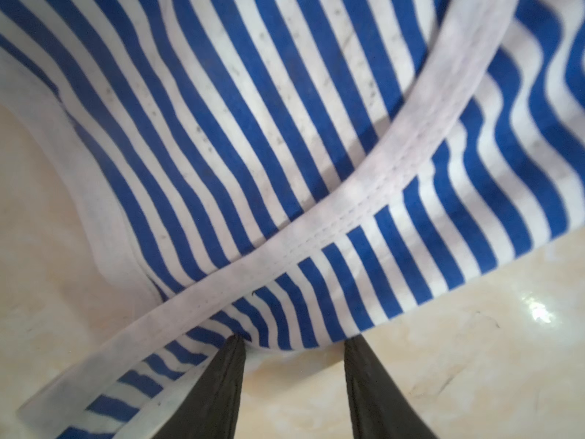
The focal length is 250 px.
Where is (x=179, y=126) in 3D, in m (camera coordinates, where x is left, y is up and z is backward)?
(0.033, 0.025, -0.070)

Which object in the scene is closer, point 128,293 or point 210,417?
point 210,417

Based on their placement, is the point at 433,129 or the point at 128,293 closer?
the point at 433,129

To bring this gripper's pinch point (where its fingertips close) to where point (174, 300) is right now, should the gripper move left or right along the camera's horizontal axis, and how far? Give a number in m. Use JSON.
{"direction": "left", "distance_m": 0.040}

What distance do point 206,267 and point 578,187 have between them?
10.6cm

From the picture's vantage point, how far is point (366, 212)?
0.07m

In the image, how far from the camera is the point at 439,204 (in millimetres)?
74

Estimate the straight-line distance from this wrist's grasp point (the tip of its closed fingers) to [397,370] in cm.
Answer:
4.4

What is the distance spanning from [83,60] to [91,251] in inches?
2.28

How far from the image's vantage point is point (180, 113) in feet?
0.23

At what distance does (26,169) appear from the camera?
77 mm

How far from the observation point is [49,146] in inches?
2.90

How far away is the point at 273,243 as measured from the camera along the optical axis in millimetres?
80

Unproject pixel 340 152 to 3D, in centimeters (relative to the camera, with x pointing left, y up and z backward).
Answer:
(-1.4, 1.8, -7.0)

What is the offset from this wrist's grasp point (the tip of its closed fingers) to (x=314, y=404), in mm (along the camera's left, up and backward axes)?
(-11, -27, -12)

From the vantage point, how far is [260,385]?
0.11 meters

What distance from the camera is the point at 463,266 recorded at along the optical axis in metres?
0.08

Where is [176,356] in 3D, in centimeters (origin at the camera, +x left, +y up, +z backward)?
(4.5, -5.0, -9.6)

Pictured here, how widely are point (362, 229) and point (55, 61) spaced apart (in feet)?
0.32

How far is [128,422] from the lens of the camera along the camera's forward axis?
10.9cm

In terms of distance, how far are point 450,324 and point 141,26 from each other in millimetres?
131

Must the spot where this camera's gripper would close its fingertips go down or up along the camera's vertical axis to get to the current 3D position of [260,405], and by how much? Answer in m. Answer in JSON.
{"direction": "down", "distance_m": 0.029}

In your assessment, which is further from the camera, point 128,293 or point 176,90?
point 128,293

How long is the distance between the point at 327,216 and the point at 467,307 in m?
0.06

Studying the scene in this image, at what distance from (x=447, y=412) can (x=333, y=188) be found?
0.350ft
